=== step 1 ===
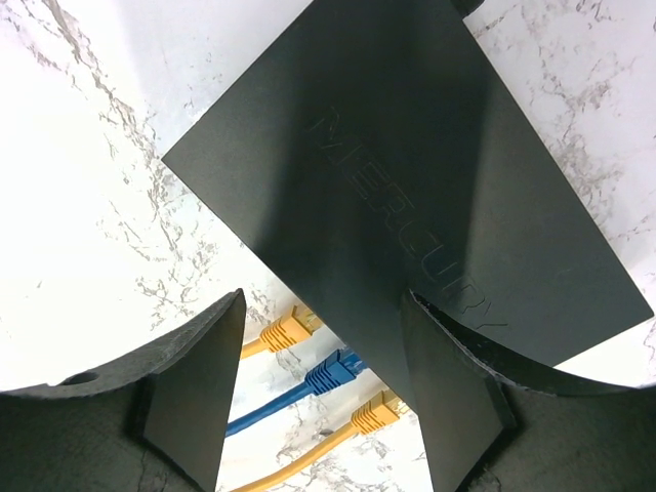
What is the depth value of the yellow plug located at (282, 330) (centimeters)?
17.2

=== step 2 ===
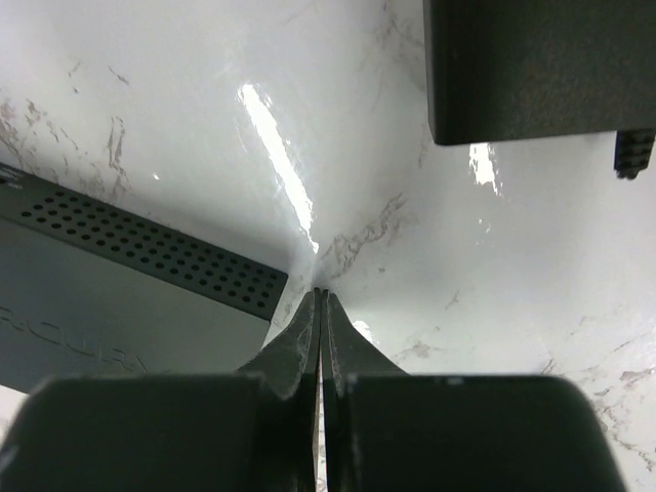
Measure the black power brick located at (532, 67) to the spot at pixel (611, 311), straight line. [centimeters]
10.6

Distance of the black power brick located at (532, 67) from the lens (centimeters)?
6.7

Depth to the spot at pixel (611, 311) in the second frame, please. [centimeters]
13.5

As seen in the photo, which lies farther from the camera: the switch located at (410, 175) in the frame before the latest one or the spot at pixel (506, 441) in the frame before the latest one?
switch located at (410, 175) in the frame before the latest one

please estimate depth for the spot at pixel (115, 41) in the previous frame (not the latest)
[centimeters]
14.4

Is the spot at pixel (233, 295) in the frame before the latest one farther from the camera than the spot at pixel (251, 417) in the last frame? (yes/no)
yes

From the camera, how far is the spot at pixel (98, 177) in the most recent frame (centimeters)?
13.9

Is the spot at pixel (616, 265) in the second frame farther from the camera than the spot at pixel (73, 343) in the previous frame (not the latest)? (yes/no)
no

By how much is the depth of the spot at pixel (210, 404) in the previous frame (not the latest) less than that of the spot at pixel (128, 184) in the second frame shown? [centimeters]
3.1

